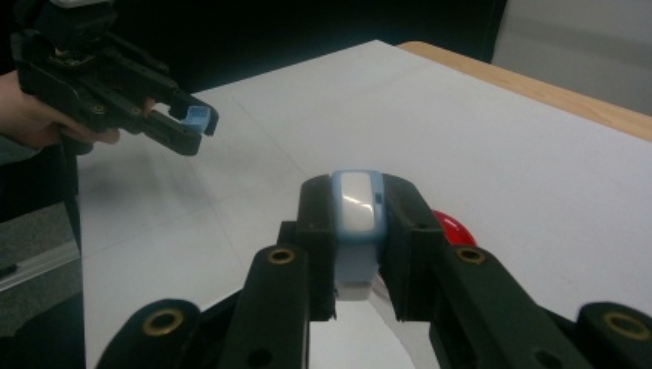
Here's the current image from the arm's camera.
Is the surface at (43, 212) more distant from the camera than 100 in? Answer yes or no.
no
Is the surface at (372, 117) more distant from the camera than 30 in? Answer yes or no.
no
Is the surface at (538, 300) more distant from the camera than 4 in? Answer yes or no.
yes
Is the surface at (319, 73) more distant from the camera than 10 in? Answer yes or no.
yes
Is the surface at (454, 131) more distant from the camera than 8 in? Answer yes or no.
yes
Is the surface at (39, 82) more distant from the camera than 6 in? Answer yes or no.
yes
